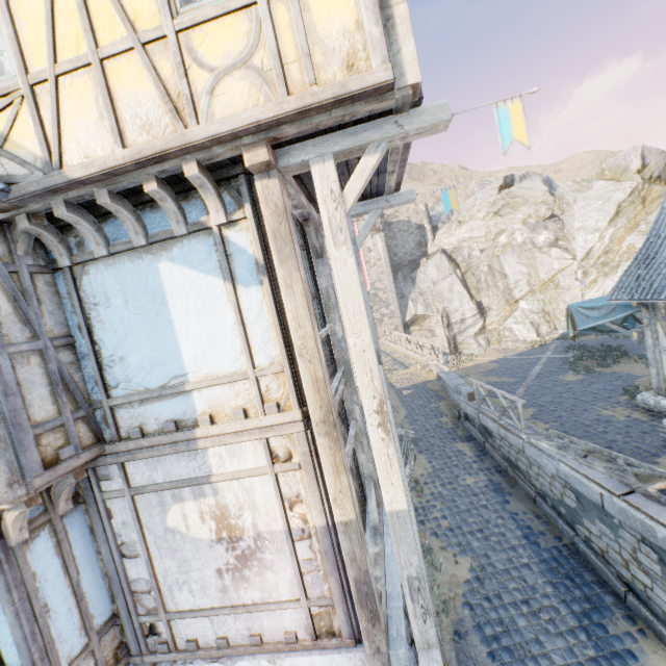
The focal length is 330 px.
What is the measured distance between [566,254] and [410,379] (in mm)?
20576

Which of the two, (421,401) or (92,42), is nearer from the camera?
(92,42)

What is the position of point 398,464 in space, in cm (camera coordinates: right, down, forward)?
(72, 146, 368)

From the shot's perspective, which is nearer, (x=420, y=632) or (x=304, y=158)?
(x=304, y=158)

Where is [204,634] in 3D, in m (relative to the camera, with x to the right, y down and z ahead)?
(-1.73, 4.05, 4.47)

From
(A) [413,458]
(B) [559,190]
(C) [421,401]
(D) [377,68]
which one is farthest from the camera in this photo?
(B) [559,190]

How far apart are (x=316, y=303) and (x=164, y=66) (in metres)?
3.87

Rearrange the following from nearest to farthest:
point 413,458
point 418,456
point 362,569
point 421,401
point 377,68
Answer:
point 377,68
point 362,569
point 413,458
point 418,456
point 421,401

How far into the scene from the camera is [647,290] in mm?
9359

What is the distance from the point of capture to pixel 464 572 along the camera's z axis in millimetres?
8469

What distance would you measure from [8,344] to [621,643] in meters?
11.3

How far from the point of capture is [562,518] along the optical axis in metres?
8.95

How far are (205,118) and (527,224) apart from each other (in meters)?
37.1

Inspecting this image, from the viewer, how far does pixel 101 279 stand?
160 inches

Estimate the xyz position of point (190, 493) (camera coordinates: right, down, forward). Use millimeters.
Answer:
(-1816, 2056, 4258)

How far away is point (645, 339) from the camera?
1012 centimetres

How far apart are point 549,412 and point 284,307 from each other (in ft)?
36.9

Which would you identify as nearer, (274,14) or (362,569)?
(274,14)

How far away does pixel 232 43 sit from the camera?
3.02 meters

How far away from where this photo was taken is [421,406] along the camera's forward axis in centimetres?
1658

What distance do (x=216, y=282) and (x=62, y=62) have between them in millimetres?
2454

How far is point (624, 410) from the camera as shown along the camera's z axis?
10.4 m

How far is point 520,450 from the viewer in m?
10.1
